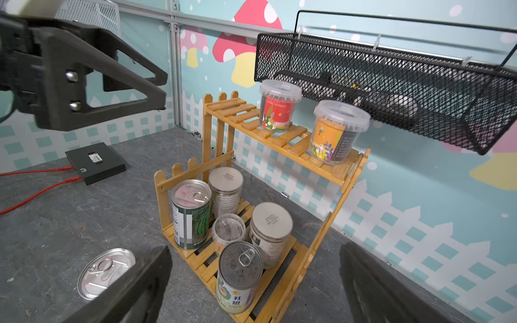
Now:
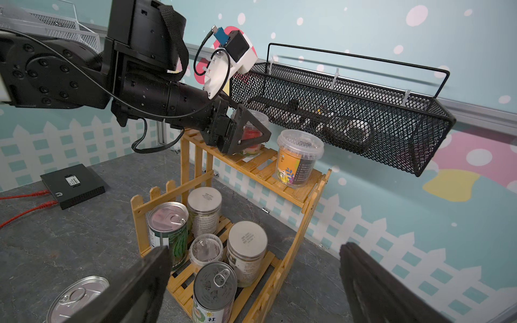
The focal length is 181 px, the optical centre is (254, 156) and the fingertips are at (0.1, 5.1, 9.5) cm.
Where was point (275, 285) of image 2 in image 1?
[305, 267]
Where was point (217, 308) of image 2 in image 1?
[244, 287]
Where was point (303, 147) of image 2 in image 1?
[347, 117]
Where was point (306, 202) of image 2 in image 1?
[348, 180]
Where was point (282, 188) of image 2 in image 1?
[318, 165]
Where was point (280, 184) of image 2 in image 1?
[316, 160]
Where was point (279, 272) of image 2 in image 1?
[311, 255]
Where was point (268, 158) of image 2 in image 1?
[297, 135]
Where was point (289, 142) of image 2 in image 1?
[331, 112]
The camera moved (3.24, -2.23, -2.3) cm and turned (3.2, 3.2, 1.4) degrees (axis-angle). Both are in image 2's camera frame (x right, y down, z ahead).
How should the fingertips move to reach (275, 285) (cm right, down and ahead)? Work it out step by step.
Same point in image 1: (305, 267)
Lens distortion: small
Corrected for the turn = (305, 267) rotated by (-3.2, -3.2, -1.4) degrees = (299, 278)
Parallax in x = 299 - 275 = 24 px
Pixels from centre = 299 - 254 = 45 px
Depth = (focal length * move right - pixels from centre * move ahead) / parallax = (181 * 3.24 - 45 * (-2.3)) / 24 = (586.44 - (-103.5)) / 24 = 689.94 / 24 = 28.7 cm
Right of the camera ≈ 3.4 cm
Down from the camera ≈ 19.1 cm
Offset = (right, down, depth) - fingertips = (3.4, 19.1, 28.7) - (0.1, 5.1, 9.5) = (3.3, 14.0, 19.2) cm
Would the fingertips close on that exact spot? no
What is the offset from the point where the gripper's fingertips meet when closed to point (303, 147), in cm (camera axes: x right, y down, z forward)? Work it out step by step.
Same point in image 1: (347, 117)
Lens distortion: small
Corrected for the turn = (347, 117) rotated by (-3.2, -3.2, -1.4) degrees = (333, 126)
Parallax in x = 333 - 303 = 30 px
Pixels from centre = 333 - 254 = 79 px
Depth = (focal length * move right - pixels from centre * move ahead) / parallax = (181 * 3.24 - 79 * (-2.3)) / 30 = (586.44 - (-181.7)) / 30 = 768.14 / 30 = 25.6 cm
Right of the camera ≈ 6.9 cm
Down from the camera ≈ -1.1 cm
Offset = (right, down, depth) - fingertips = (6.9, -1.1, 25.6) - (0.1, 5.1, 9.5) = (6.8, -6.2, 16.1) cm
Would the fingertips close on that exact spot? no
